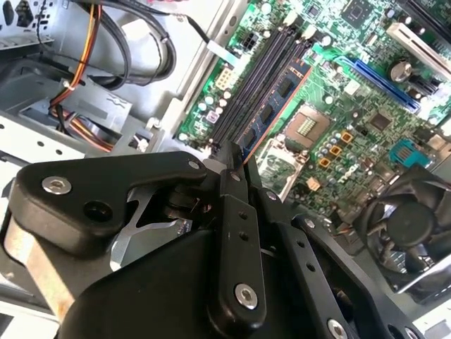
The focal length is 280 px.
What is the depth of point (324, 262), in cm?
10.2
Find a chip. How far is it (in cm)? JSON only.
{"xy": [378, 121], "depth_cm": 30.4}
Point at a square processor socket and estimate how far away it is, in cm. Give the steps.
Location: (309, 123)
Opposite edges: (297, 142), (317, 112)
Size in the image = √((317 − 297)² + (142 − 112)²) = 36 px
Real size ≈ 3.9 cm
Distance from the camera = focal length × real size / size in the image = 280 × 3.9 / 36 = 30.3 cm
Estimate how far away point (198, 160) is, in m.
0.116
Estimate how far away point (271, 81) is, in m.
0.277
